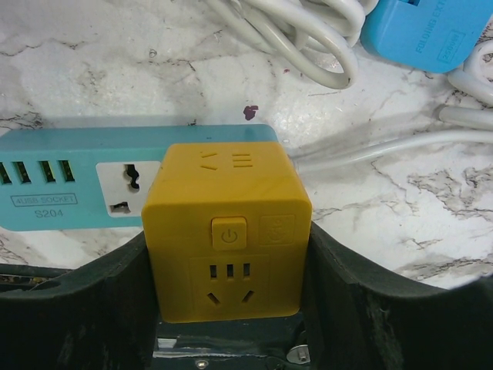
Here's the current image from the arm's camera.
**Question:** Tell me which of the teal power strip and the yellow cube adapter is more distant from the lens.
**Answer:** the teal power strip

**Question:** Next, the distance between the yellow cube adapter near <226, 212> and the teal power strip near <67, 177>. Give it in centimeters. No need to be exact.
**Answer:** 10 cm

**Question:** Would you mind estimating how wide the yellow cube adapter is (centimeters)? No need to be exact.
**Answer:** 6 cm

